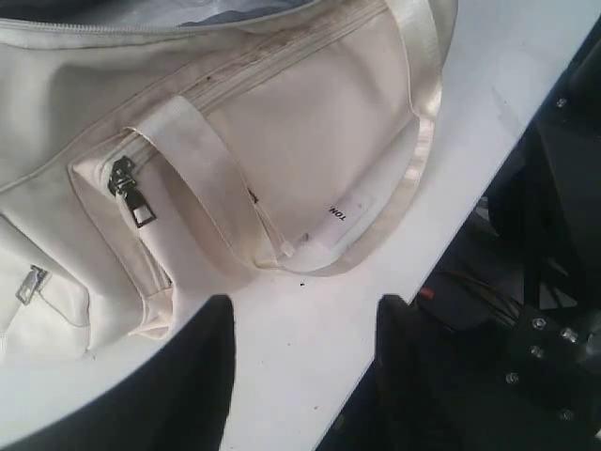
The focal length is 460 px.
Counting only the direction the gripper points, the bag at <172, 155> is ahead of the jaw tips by 129 mm.
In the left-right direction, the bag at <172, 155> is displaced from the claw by 66 mm to the left.
